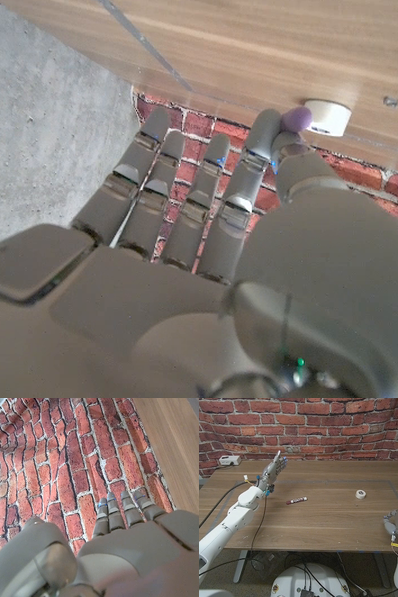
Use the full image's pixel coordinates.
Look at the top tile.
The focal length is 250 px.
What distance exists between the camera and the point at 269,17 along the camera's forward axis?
171 mm

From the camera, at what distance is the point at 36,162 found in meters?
0.474

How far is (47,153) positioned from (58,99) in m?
0.100

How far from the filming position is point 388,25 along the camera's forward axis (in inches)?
5.64

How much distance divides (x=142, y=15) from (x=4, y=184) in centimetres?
37.2

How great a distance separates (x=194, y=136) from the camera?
2.609 ft

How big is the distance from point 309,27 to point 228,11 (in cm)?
5.5

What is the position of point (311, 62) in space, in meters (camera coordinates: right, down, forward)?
(0.093, -0.104, 0.214)

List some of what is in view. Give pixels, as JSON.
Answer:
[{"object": "foam earplug", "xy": [298, 115]}]

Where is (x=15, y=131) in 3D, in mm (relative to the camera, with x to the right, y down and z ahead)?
(-313, -104, 416)

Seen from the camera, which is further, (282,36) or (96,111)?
(96,111)

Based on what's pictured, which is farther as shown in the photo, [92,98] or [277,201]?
[277,201]

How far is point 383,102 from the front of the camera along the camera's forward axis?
0.239 meters

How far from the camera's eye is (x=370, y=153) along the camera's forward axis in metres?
0.524

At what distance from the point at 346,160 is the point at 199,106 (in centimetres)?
41.5

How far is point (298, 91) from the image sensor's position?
11.72 inches

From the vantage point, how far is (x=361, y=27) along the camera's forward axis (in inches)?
5.98

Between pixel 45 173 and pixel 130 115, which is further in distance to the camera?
pixel 130 115
